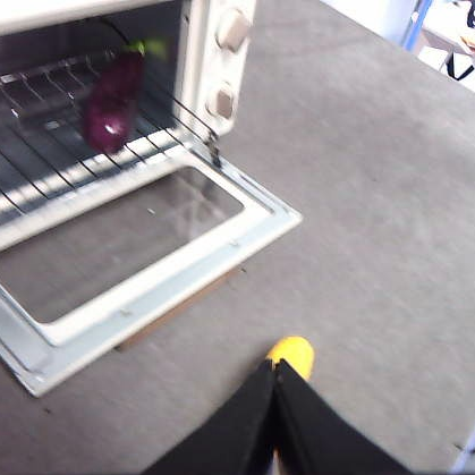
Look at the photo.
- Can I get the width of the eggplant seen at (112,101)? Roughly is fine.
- 4 cm.
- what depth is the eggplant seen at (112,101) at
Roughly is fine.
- 46 cm.
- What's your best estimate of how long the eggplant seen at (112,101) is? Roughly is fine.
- 9 cm.
